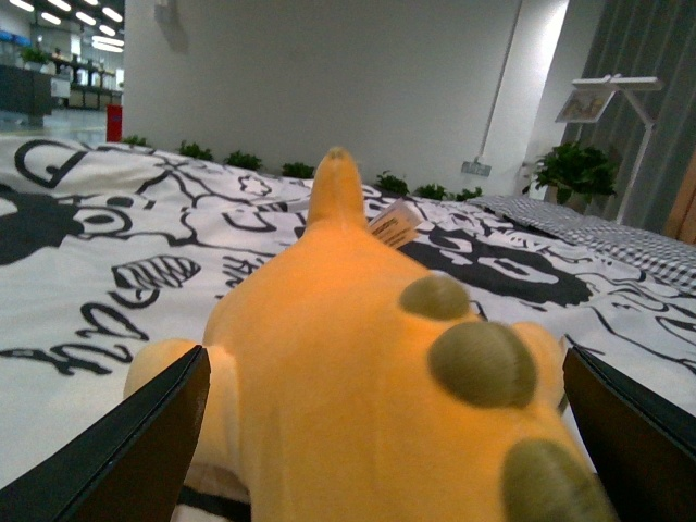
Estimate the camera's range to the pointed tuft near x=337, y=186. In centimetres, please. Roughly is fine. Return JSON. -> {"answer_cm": 24}
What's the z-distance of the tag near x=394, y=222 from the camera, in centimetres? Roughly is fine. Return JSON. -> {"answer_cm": 26}
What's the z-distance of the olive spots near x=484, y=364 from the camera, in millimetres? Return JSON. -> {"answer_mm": 83}
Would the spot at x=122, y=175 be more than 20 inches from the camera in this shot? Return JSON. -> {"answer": true}
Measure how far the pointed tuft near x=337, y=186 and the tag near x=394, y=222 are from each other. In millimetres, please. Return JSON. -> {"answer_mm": 43}
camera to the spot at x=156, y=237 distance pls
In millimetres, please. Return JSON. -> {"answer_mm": 517}
